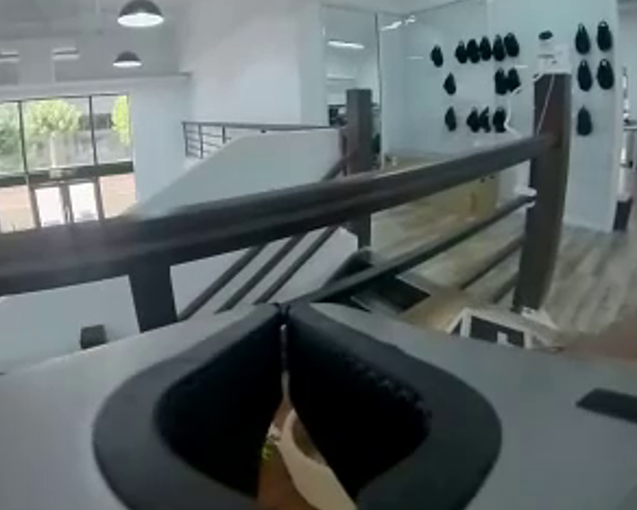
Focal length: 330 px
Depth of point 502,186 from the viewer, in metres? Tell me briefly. Approximately 3.55 meters.
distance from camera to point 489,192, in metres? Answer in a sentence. The camera is 3.46 meters from point 489,192.
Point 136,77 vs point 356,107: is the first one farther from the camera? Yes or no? Yes.
